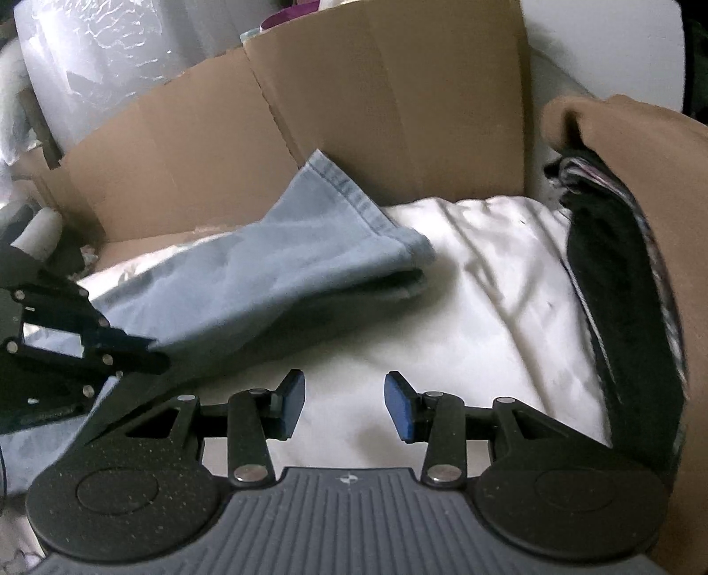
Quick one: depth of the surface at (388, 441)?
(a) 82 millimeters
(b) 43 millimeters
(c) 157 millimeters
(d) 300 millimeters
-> (c)
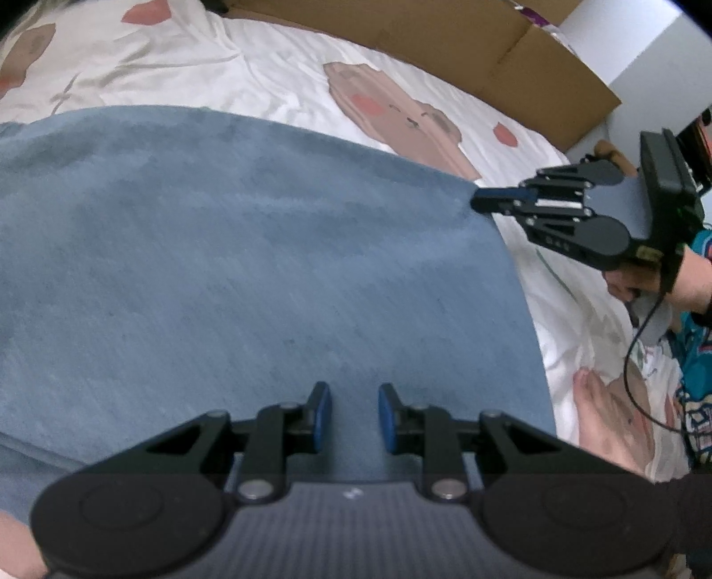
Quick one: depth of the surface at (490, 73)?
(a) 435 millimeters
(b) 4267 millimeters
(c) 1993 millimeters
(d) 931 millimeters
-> (a)
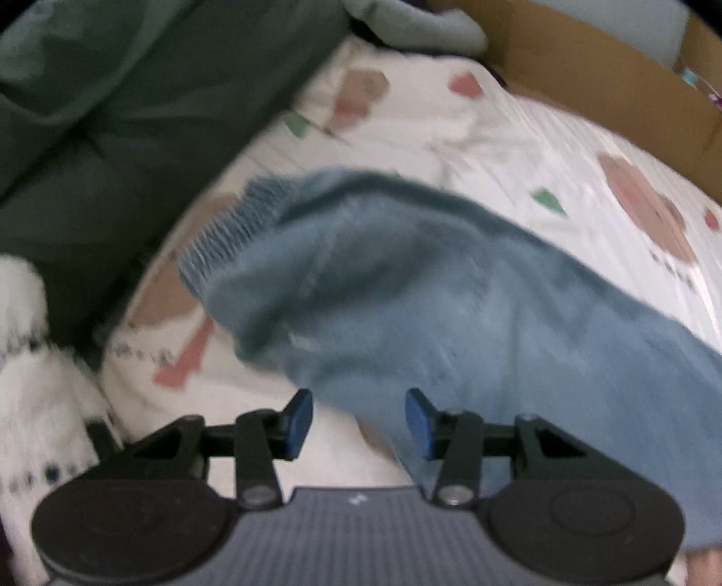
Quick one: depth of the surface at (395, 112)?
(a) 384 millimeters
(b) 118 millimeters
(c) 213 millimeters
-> (a)
